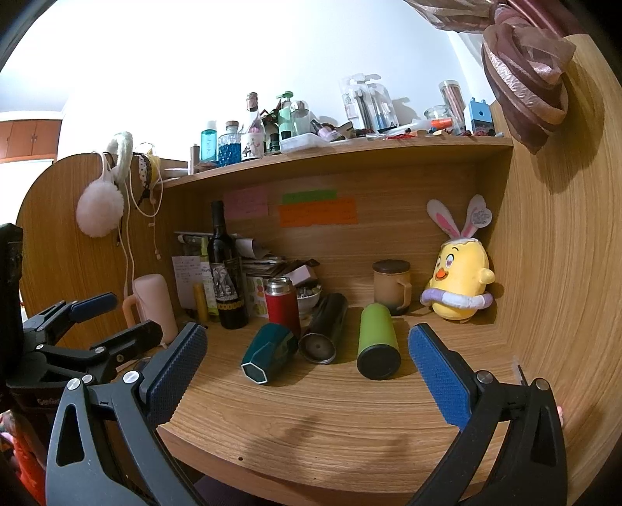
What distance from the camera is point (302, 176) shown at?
1.853 feet

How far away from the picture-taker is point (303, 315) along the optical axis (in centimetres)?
56.0

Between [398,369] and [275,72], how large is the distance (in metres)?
0.758

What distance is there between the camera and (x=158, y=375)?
64 millimetres

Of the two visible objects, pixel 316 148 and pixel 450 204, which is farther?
pixel 450 204

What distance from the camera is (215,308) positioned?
554 mm

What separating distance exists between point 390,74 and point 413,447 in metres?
0.723

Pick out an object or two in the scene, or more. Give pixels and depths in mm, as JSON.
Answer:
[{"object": "desk", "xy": [331, 428], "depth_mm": 234}]

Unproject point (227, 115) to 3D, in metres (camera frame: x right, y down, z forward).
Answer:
(-0.238, -0.420, 0.592)

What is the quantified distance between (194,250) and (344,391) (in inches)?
19.54

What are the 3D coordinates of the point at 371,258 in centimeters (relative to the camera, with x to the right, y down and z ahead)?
(15.8, 0.1, 58.6)

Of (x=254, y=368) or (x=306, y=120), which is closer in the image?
(x=254, y=368)

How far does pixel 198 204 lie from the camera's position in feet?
2.118

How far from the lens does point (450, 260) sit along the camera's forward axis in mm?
419

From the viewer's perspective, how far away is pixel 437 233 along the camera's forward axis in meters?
0.521

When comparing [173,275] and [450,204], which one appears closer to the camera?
[450,204]

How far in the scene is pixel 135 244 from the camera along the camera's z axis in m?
0.440

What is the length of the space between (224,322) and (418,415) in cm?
44.7
